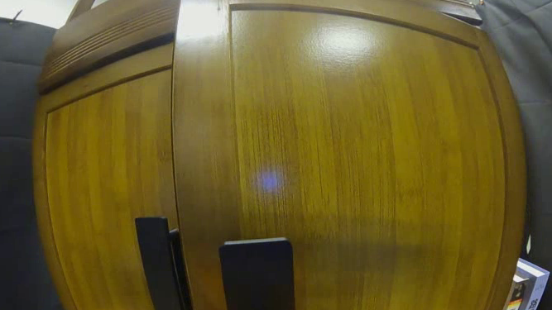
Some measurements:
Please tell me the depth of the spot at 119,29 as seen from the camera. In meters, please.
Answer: ~0.246 meters
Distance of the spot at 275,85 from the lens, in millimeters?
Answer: ~173 millimeters
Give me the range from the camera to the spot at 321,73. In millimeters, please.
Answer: ~173 millimeters
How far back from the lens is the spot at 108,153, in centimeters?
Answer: ~23.1 centimeters
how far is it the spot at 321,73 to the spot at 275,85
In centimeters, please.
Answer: ~3.3 centimeters
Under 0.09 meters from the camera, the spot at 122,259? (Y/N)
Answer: N
